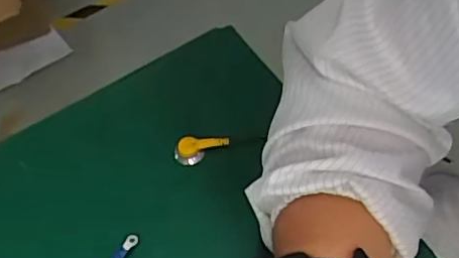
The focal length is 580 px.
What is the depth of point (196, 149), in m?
0.461
